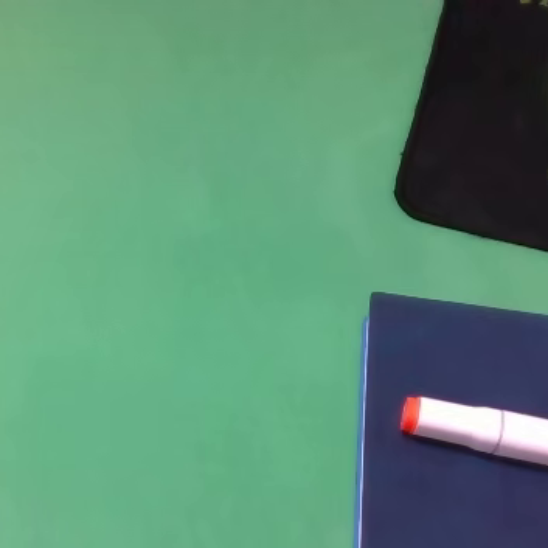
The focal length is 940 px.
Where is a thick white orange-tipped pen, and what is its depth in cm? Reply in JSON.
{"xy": [513, 435], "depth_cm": 37.6}
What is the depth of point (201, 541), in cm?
37.4
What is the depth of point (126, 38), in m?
0.528
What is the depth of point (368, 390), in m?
0.399
